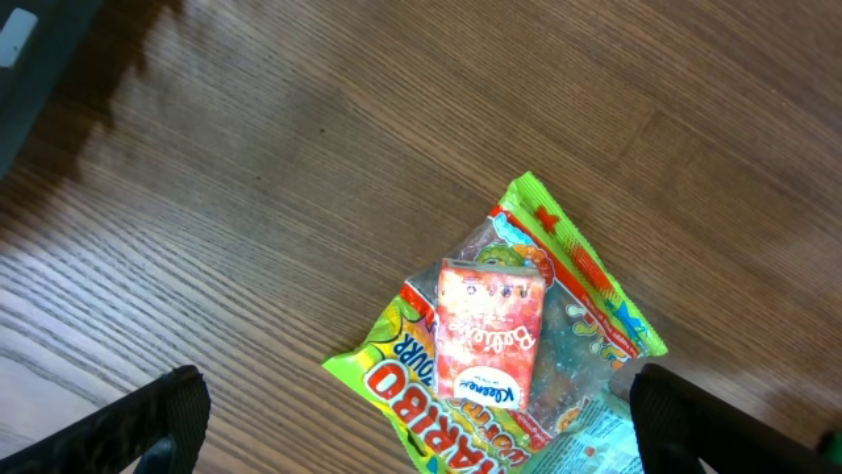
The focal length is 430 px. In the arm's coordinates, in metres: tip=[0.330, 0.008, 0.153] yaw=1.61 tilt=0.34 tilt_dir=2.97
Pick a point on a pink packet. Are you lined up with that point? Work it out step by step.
Pink packet: at (490, 294)
Where the gripper would land: (401, 258)
Offset right in the picture ≈ 0.042 m
Offset up in the picture ≈ -0.008 m
Picture right, in the arm's axes = (cos(yaw), sin(yaw)) = (cos(1.61), sin(1.61)) = (-0.039, 0.999)
Picture up, in the arm's axes = (-sin(yaw), cos(yaw)) = (-0.999, -0.039)
Move = offset right * picture right + offset up * picture up = 0.042 * (-0.039, 0.999) + (-0.008) * (-0.999, -0.039) = (0.006, 0.042) m
Target = tip + move = (0.330, 0.008) + (0.006, 0.042) = (0.336, 0.050) m
Distance to move = sqrt(0.006^2 + 0.042^2) = 0.042 m
Lined up (within 0.02 m)? 0.042 >= 0.02, so no
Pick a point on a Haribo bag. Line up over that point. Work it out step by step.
Haribo bag: at (463, 436)
Where the gripper would land: (401, 258)
Offset right in the picture ≈ 0.036 m
Offset up in the picture ≈ -0.101 m
Picture right, in the arm's axes = (cos(yaw), sin(yaw)) = (cos(1.61), sin(1.61)) = (-0.039, 0.999)
Picture up, in the arm's axes = (-sin(yaw), cos(yaw)) = (-0.999, -0.039)
Move = offset right * picture right + offset up * picture up = 0.036 * (-0.039, 0.999) + (-0.101) * (-0.999, -0.039) = (0.099, 0.040) m
Target = tip + move = (0.330, 0.008) + (0.099, 0.040) = (0.429, 0.048) m
Distance to move = sqrt(0.099^2 + 0.040^2) = 0.107 m
Lined up already (within 0.02 m)? 0.107 >= 0.02, so no
